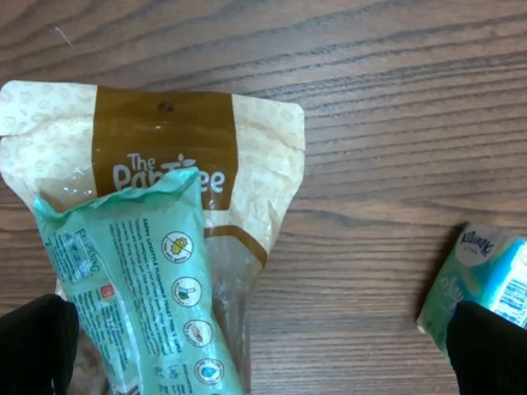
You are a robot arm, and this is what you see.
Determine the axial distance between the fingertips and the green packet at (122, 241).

6.1 cm

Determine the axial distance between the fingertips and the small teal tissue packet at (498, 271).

8.4 cm

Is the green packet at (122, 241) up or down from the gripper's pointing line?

down

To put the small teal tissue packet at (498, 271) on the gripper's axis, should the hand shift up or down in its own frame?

down

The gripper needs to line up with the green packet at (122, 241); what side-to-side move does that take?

left 5.5 cm

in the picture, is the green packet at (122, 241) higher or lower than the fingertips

higher

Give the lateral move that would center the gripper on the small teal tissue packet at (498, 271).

right 12.2 cm

